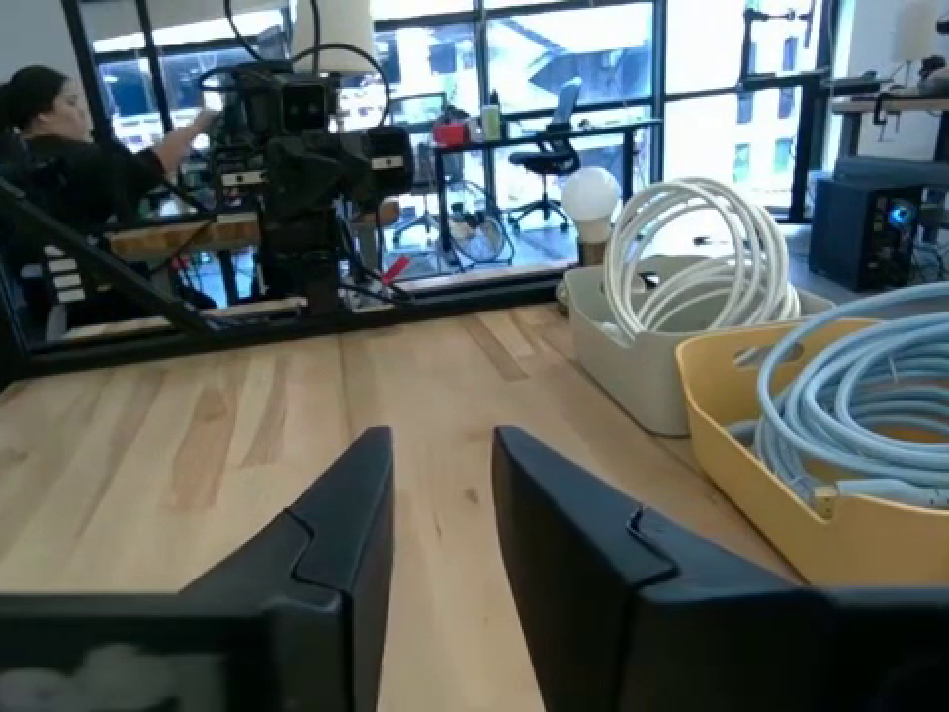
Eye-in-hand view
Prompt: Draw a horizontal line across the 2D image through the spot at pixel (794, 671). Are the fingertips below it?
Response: No.

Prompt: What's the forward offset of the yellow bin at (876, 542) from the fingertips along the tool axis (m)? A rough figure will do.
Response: 0.12 meters.

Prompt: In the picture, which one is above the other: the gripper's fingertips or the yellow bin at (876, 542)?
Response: The gripper's fingertips.

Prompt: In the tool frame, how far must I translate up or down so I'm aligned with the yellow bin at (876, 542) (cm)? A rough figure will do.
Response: Down 10 centimeters.

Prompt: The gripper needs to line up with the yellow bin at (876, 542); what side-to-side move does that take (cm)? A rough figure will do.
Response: Right 18 centimeters.

